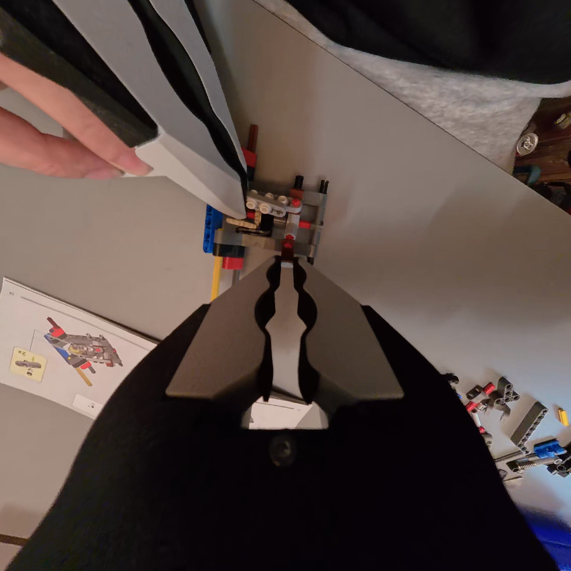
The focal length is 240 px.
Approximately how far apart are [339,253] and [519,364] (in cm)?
20.4

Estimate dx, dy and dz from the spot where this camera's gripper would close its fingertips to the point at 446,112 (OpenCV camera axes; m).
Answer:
(0.129, -0.124, 0.038)

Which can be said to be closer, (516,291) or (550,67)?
(550,67)

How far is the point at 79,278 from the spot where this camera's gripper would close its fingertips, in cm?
15.6

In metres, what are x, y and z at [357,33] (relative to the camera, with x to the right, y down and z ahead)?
(0.046, -0.161, 0.153)

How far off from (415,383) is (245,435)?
0.05 meters

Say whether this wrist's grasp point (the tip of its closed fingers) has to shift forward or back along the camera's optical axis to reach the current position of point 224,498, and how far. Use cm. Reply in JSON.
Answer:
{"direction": "back", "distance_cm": 10.9}

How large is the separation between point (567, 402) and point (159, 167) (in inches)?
15.59

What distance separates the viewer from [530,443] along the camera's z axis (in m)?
0.26

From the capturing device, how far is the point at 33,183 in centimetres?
15.4

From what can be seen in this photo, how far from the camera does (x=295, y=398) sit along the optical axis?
228mm

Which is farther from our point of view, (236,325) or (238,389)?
(236,325)

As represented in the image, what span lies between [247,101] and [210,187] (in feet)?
0.25

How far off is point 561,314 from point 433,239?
0.14 meters

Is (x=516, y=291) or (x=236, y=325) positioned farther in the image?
(x=516, y=291)

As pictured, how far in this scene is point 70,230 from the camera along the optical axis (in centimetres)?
16.5

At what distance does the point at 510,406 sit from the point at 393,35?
0.33 metres

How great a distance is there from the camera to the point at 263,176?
6.17 inches

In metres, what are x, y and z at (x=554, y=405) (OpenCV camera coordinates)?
(0.270, 0.120, 0.240)

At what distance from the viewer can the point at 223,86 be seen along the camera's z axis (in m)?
0.14

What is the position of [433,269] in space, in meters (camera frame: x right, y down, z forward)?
(0.114, -0.012, 0.184)

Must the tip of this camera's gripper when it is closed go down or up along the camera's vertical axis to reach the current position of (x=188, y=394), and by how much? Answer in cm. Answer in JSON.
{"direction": "down", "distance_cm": 4.4}

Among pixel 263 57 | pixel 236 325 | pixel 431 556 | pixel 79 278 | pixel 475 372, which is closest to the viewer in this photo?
pixel 431 556

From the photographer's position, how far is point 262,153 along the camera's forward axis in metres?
0.15

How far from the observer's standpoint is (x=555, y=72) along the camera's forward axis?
0.15 meters

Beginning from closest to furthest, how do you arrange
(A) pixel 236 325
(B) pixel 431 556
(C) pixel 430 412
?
1. (B) pixel 431 556
2. (C) pixel 430 412
3. (A) pixel 236 325

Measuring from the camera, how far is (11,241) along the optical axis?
0.17m
